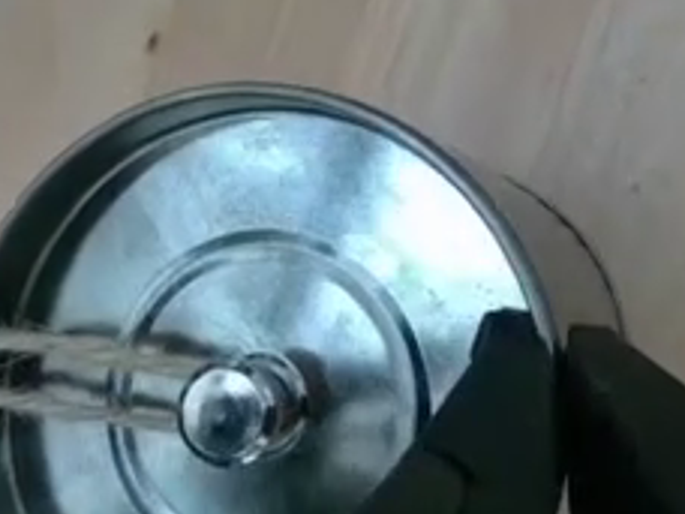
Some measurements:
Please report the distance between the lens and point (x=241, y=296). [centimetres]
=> 12.1 centimetres.
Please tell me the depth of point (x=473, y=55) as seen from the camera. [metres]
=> 0.183 metres.
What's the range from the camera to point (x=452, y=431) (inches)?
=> 3.1 inches.
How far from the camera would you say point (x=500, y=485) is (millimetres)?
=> 69 millimetres.
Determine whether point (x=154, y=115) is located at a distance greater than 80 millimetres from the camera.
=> Yes.
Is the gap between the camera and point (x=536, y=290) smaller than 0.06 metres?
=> No.
